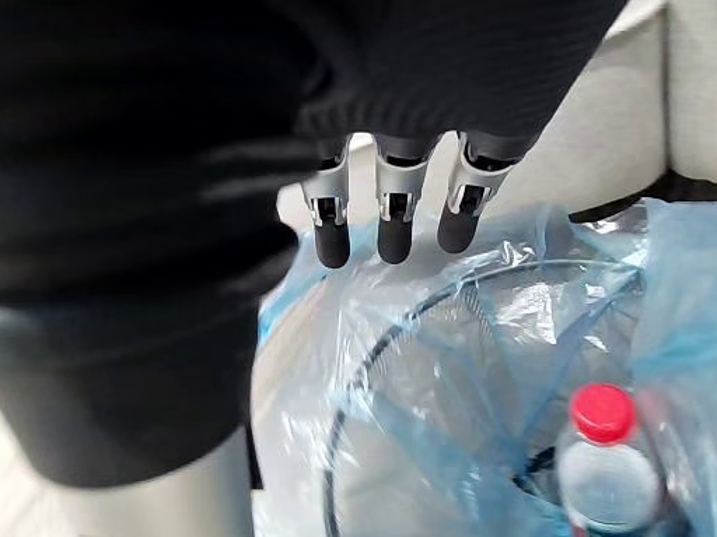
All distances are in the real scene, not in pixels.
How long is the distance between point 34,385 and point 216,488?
0.101 feet

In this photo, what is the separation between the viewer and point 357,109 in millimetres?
71

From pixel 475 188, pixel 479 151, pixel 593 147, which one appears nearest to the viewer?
pixel 479 151

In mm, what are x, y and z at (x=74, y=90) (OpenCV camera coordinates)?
(-26, -17, 41)

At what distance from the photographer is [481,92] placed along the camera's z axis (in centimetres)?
6.7

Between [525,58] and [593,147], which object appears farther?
[593,147]

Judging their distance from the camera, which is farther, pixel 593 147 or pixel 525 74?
pixel 593 147

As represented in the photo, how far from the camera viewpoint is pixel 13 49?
1.55 inches

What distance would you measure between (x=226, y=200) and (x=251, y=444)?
44mm

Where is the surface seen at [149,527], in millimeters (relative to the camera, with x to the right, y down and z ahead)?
(-32, 39, 63)

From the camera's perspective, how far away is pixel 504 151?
0.106 metres

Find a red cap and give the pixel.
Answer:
(602, 413)

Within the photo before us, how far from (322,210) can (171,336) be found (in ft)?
0.380

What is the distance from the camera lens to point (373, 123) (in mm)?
76

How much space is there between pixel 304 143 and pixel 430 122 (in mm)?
25

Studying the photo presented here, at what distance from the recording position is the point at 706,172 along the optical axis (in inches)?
14.15

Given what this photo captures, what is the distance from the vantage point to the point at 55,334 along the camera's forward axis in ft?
0.157

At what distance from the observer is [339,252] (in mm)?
195
